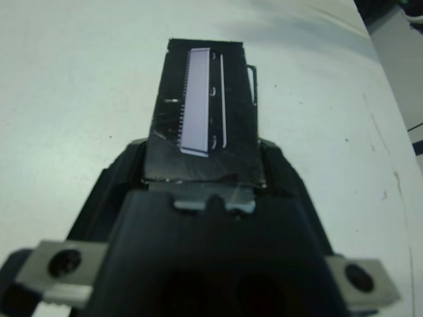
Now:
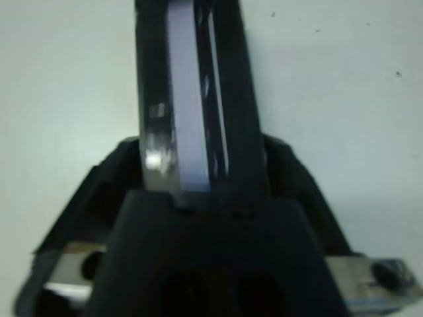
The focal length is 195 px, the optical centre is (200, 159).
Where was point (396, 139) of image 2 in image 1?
[335, 175]
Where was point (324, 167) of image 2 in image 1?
hidden
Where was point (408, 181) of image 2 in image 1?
[342, 202]
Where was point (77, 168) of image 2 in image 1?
[137, 130]
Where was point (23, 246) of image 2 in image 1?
[79, 165]
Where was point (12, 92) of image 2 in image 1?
[108, 76]
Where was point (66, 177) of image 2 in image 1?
[127, 133]
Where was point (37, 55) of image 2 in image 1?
[132, 63]
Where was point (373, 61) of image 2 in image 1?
[324, 130]
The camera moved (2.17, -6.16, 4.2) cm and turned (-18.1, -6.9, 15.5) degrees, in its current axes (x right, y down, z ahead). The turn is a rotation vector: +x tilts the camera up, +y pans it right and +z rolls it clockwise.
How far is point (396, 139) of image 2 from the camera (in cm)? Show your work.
In image 1: (335, 175)
Lens distortion: too large to triangulate
Depth ~ 10.8 cm
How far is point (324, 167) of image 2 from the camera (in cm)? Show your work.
In image 1: hidden, so can't triangulate
Depth ~ 10.5 cm
